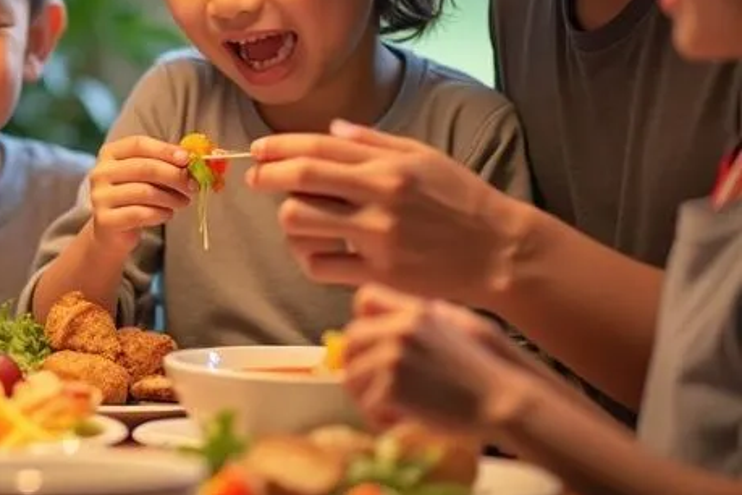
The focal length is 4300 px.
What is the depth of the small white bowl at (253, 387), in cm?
222.0
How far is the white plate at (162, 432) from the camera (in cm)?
232.3
